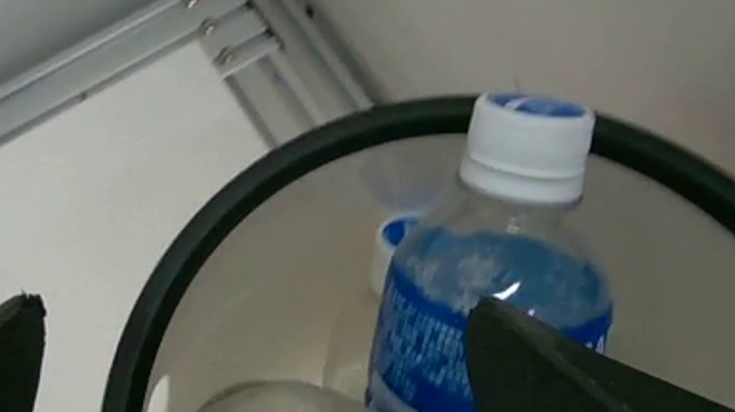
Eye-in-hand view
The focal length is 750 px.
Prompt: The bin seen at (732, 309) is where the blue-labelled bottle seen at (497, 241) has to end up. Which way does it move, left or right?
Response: Right.

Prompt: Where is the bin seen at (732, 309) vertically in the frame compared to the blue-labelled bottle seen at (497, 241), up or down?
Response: Down.

